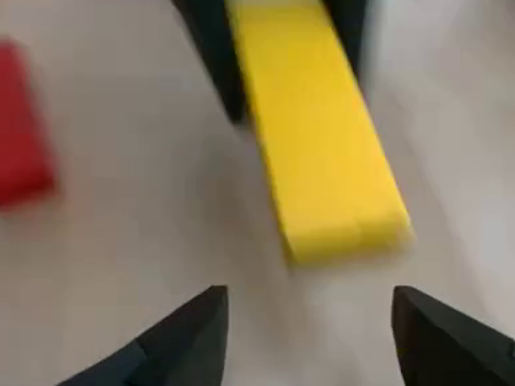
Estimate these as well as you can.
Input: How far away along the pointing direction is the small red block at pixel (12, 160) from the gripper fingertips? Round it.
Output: Around 5 centimetres
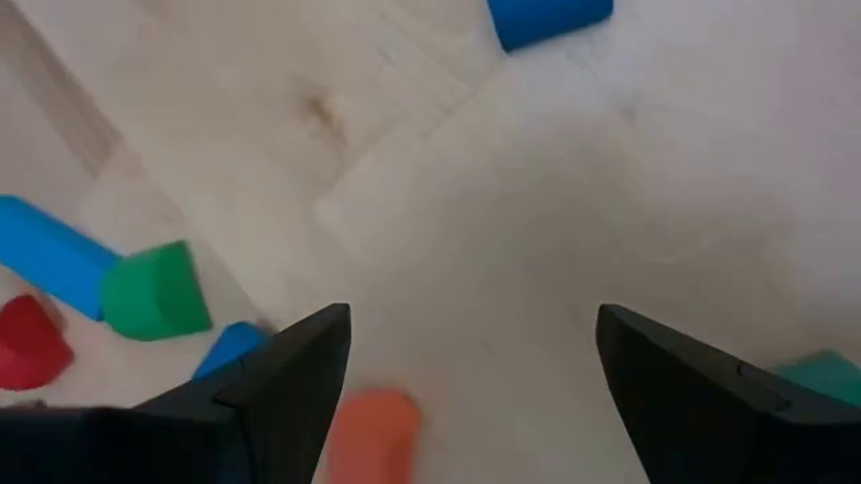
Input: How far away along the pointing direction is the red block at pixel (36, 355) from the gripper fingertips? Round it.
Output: Around 7 centimetres
